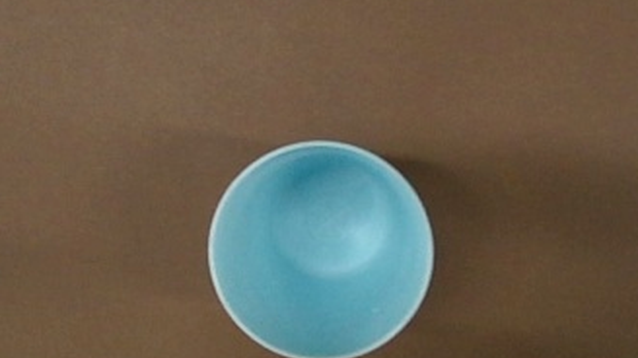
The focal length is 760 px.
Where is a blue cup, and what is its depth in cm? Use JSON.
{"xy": [321, 232], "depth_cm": 34.2}
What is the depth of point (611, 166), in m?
0.34
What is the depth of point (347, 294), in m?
0.33
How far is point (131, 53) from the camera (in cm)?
33.6
